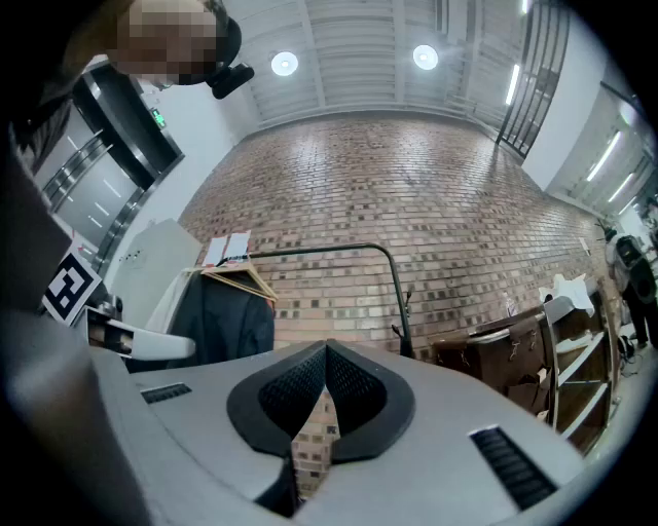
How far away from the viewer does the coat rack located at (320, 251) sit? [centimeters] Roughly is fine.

80 cm.

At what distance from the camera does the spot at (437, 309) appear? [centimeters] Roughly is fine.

76 cm.

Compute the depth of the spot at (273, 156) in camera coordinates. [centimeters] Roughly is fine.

185 cm.

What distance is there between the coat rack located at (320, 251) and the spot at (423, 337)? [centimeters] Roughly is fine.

72 cm.

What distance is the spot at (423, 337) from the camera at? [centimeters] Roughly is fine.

71 cm.

